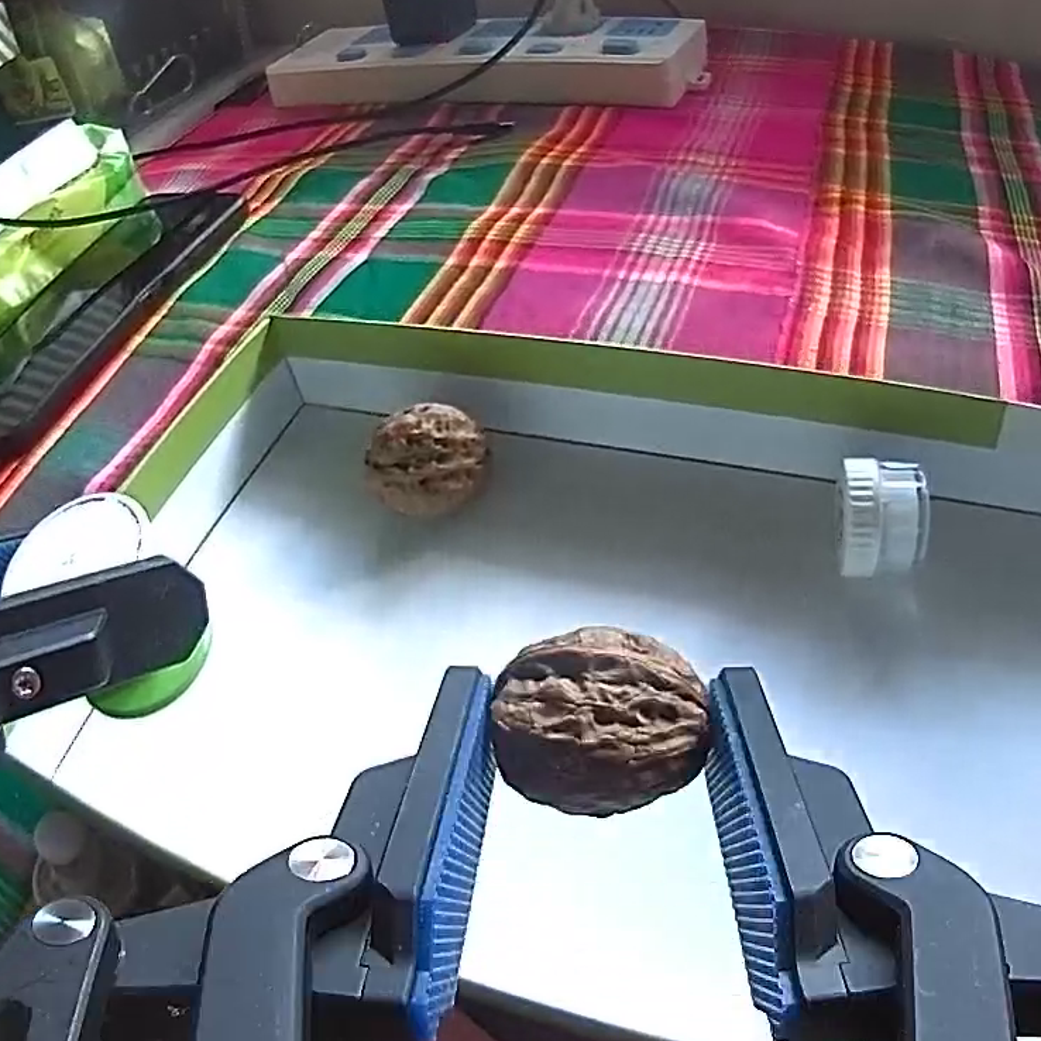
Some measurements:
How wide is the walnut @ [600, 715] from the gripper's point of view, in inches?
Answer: 1.1 inches
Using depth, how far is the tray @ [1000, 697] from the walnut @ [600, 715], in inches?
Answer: 4.3 inches
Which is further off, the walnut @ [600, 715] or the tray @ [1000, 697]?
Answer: the tray
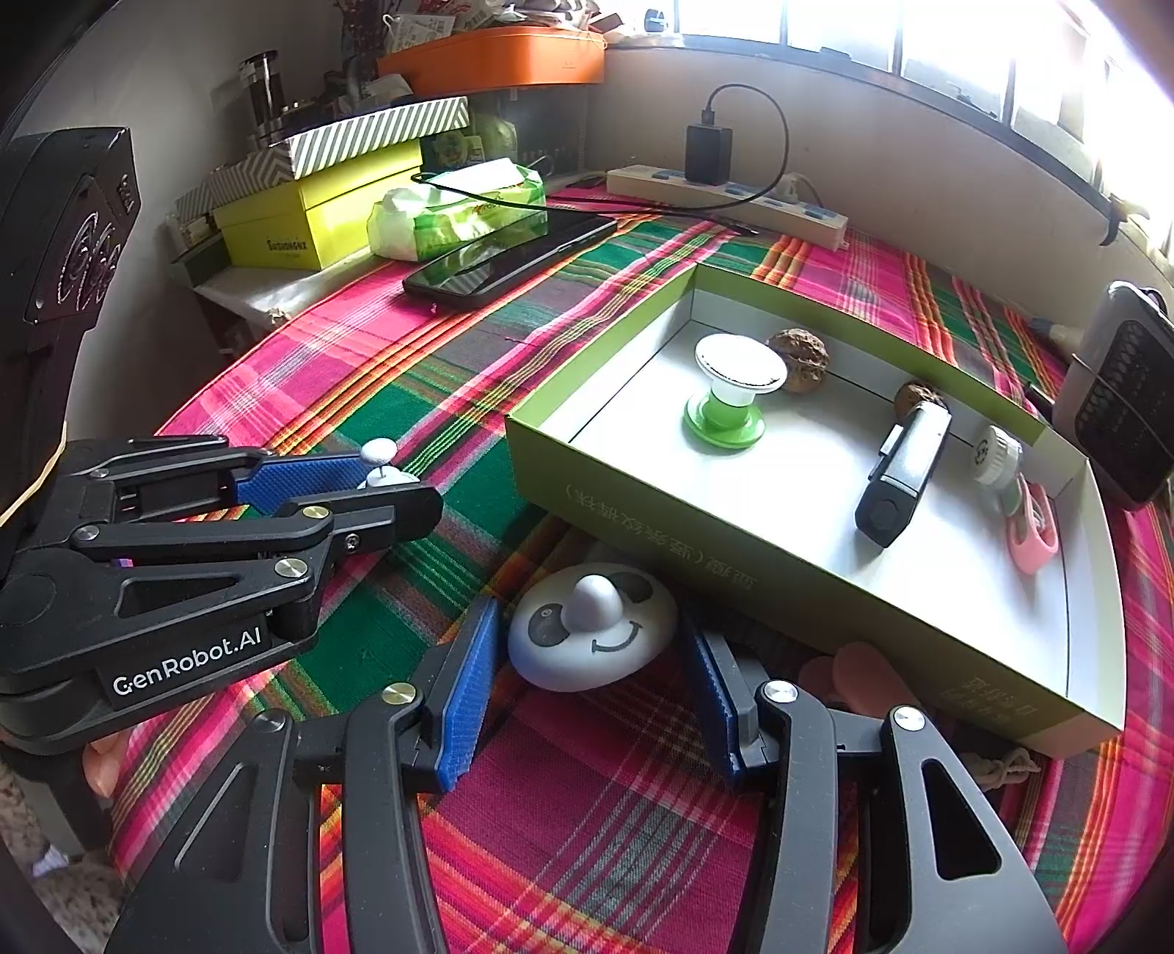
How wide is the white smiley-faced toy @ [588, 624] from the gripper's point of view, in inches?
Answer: 1.7 inches
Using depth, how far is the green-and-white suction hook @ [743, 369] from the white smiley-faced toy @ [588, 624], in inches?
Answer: 3.9 inches
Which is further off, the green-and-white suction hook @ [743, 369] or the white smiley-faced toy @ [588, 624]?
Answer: the green-and-white suction hook
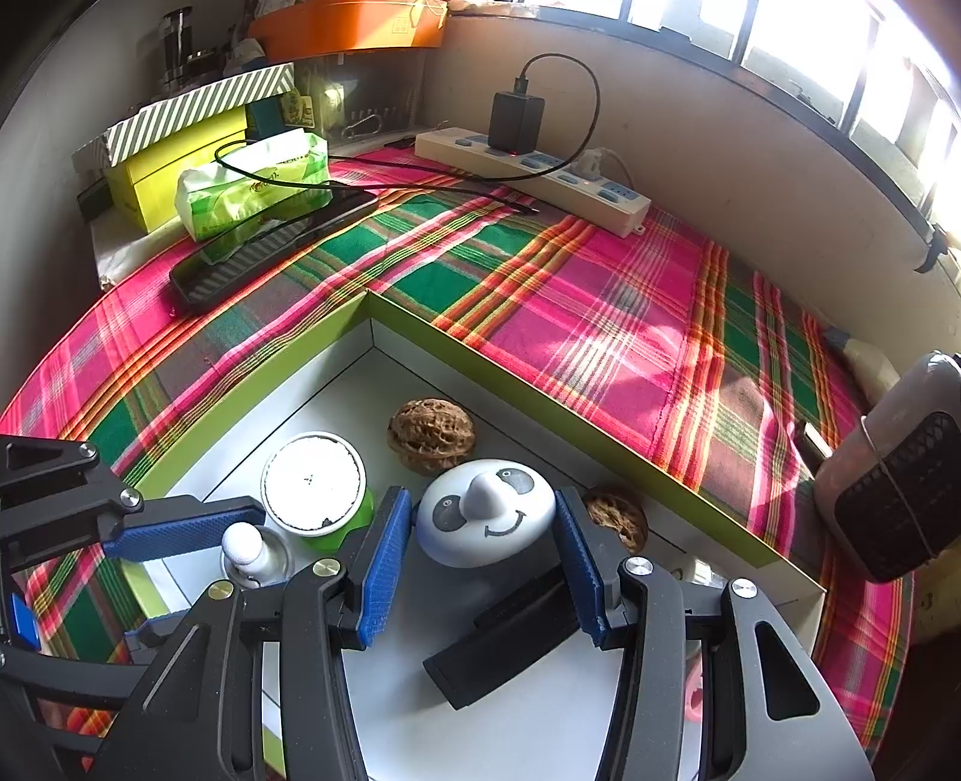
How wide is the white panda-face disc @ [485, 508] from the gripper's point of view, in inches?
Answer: 1.7 inches
